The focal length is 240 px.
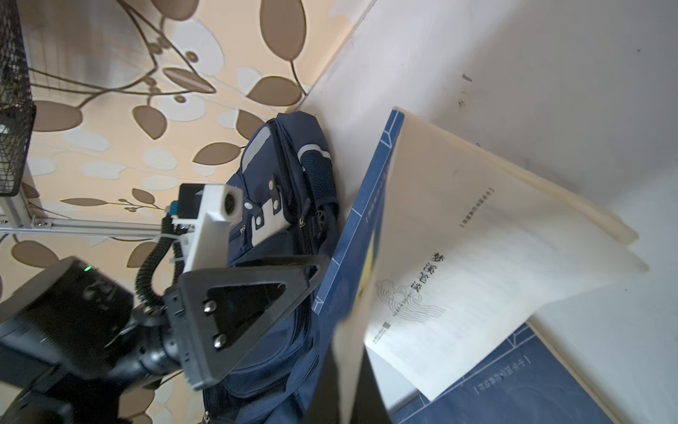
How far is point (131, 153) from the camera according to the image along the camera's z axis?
0.517m

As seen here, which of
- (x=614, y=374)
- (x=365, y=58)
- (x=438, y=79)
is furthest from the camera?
(x=365, y=58)

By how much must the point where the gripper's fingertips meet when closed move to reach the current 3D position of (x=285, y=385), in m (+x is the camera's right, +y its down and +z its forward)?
(-0.067, 0.143, 0.185)

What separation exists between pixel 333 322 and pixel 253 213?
0.316 metres

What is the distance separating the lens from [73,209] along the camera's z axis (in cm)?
63.4

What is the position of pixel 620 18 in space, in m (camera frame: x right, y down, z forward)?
(0.184, -0.117, 0.156)

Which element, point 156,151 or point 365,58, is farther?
point 156,151

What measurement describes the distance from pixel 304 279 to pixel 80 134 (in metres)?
0.589

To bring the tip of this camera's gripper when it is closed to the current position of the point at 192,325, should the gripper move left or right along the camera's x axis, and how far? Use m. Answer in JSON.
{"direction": "left", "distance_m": 0.083}

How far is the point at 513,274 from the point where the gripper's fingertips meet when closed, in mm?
134

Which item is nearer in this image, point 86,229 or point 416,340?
point 416,340

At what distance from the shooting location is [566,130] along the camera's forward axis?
0.555 feet

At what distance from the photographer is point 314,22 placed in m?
0.387

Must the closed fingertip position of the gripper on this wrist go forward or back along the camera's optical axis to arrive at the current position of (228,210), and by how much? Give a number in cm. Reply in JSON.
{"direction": "forward", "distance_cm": 7.3}

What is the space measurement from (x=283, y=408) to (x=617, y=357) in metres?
0.319

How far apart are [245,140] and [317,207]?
0.344 m

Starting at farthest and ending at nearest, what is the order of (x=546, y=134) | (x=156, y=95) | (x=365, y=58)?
(x=156, y=95), (x=365, y=58), (x=546, y=134)

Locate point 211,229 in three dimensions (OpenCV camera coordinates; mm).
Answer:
(-89, 13, 163)

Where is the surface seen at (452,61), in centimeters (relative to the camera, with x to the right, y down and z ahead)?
(11.1, -13.8, 23.9)

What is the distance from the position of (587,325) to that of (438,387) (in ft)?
0.377

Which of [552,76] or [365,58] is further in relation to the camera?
[365,58]

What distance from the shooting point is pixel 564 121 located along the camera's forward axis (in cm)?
17.1

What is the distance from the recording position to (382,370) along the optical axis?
25.5cm

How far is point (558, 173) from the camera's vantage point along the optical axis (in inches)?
6.67

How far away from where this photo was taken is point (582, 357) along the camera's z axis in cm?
15.1

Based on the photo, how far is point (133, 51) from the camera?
358 millimetres

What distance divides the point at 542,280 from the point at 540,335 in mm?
39
